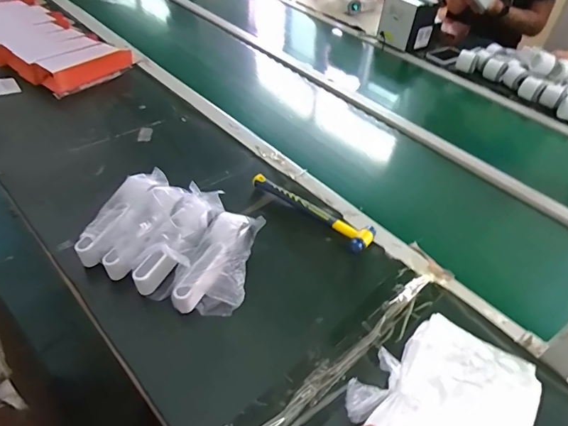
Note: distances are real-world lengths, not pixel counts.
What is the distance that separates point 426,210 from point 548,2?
1.015m

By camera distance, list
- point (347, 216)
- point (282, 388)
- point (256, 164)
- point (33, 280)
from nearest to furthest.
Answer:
point (282, 388) → point (347, 216) → point (256, 164) → point (33, 280)

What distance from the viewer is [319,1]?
5.490 feet

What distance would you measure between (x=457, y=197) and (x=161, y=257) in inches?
29.86

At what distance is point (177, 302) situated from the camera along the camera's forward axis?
55.4 cm

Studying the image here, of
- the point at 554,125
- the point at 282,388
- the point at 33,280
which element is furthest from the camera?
the point at 33,280

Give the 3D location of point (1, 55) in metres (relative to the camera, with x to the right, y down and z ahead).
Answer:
(-0.640, -0.360, 0.972)

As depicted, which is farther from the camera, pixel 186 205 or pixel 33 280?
pixel 33 280

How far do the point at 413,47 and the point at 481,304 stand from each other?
3.158 feet

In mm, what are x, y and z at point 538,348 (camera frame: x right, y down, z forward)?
(358, 192, 541)

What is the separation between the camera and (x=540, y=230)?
33.58 inches

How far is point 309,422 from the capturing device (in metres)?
0.469

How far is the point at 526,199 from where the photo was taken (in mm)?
849

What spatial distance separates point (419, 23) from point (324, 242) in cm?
91.1

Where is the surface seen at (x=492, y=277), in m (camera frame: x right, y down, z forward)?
(0.524, 0.162, 0.974)

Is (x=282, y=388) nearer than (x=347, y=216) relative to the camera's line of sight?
Yes

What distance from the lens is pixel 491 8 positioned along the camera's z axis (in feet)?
4.316

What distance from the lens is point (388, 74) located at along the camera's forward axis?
1.387 m

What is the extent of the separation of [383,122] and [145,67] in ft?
2.023

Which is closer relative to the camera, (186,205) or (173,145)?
(186,205)

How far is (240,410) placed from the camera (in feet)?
1.587

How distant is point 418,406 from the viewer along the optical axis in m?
0.429

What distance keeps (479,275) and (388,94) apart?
75.8 cm
